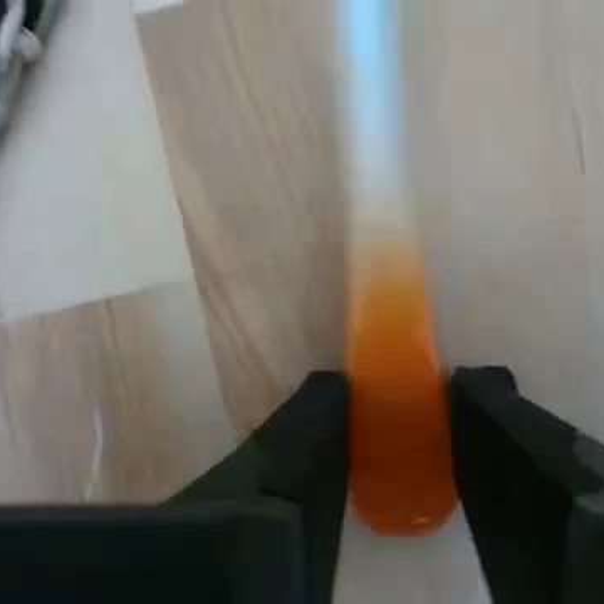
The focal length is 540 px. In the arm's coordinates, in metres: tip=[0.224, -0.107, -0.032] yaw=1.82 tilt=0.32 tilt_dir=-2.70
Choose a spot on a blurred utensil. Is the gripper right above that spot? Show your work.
Blurred utensil: at (398, 418)
Spot straight below the gripper: (392, 394)
Error right in the image ~ 0.001 m
Error up in the image ~ 0.000 m
Image right, in the arm's axes = (cos(yaw), sin(yaw)) = (cos(1.82), sin(1.82)) = (-0.247, 0.969)
Image up, in the arm's axes = (-sin(yaw), cos(yaw)) = (-0.969, -0.247)
Move = error right * image right + error up * image up = 0.001 * (-0.247, 0.969) + 0.000 * (-0.969, -0.247) = (0.000, 0.001) m
New position = tip + move = (0.224, -0.107) + (0.000, 0.001) = (0.224, -0.106) m
Distance to move = sqrt(0.000**2 + 0.001**2) = 0.001 m
Lined up (within 0.02 m)? 0.001 < 0.02, so yes
